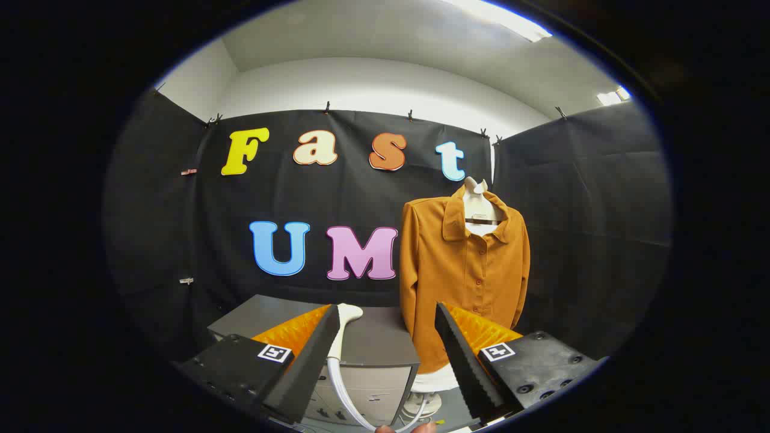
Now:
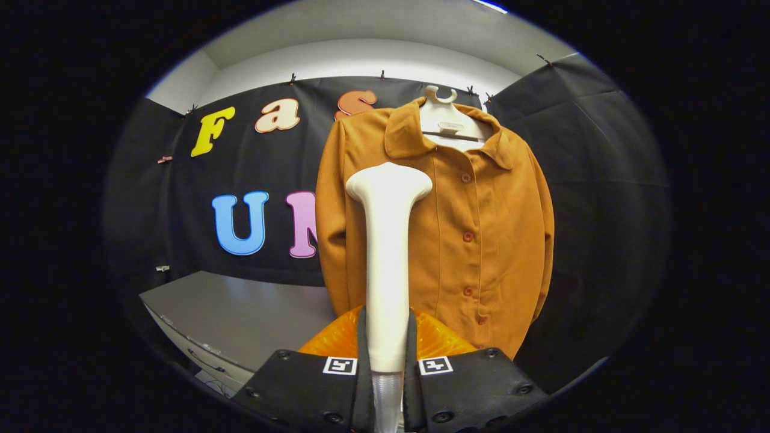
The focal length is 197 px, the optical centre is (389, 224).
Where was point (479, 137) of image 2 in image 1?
[493, 219]
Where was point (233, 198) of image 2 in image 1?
[273, 225]
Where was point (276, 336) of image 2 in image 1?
[374, 343]
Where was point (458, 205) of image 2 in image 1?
[475, 266]
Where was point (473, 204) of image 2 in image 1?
[483, 265]
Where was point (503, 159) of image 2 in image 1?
[505, 237]
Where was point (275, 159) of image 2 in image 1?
[316, 193]
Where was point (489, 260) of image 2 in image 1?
[488, 293]
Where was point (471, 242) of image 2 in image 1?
[479, 284]
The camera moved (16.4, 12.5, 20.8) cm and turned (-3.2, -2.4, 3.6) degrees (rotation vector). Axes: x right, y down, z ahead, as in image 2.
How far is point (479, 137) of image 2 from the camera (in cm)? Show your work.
In image 1: (493, 219)
Lens distortion: too large to triangulate
Depth by eye ≈ 30.8 cm
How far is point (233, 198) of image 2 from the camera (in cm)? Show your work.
In image 1: (273, 225)
Lens distortion: too large to triangulate
Depth by eye ≈ 67.5 cm
